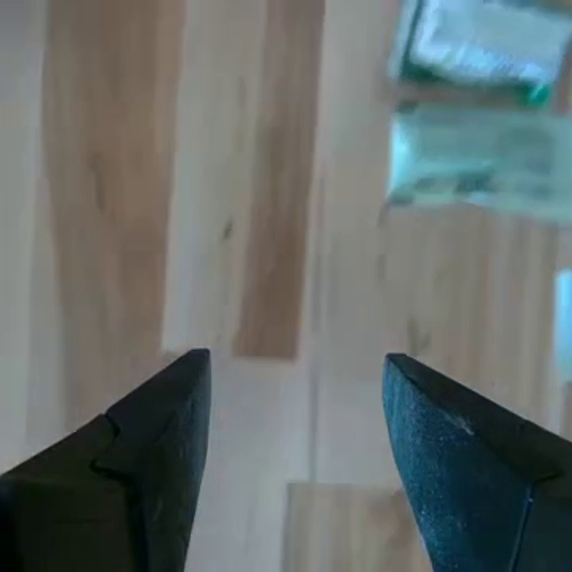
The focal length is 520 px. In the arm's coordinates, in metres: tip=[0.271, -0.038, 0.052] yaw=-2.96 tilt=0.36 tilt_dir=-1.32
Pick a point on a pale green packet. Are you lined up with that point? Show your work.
Pale green packet: at (499, 159)
Going straight down, the gripper lands at: (295, 351)
Offset right in the picture ≈ 0.065 m
Offset up in the picture ≈ 0.061 m
Picture right, in the arm's axes = (cos(yaw), sin(yaw)) = (cos(-2.96), sin(-2.96)) = (-0.984, -0.181)
Picture up, in the arm's axes = (-sin(yaw), cos(yaw)) = (0.181, -0.984)
Move = offset right · picture right + offset up · picture up = 0.065 · (-0.984, -0.181) + 0.061 · (0.181, -0.984) = (-0.053, -0.072) m
Target = tip + move = (0.271, -0.038) + (-0.053, -0.072) = (0.218, -0.110) m
Distance to move = √((-0.053)² + (-0.072)²) = 0.089 m
Lined up (within 0.02 m)? 0.089 ≥ 0.02, so no
